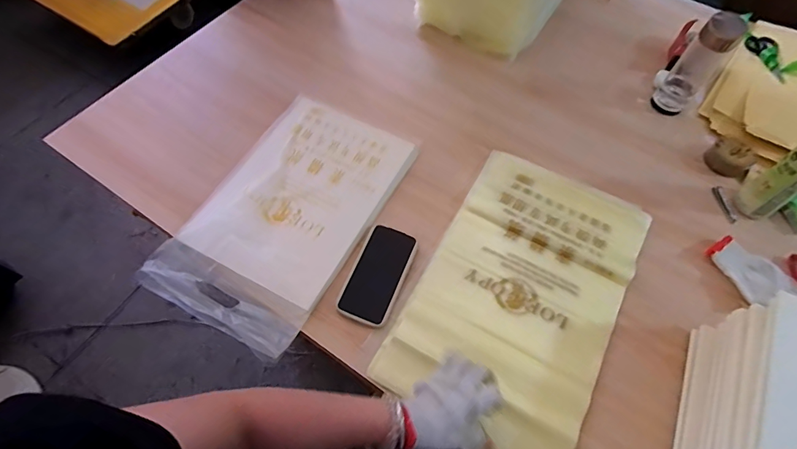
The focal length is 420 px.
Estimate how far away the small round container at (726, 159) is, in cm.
79.1
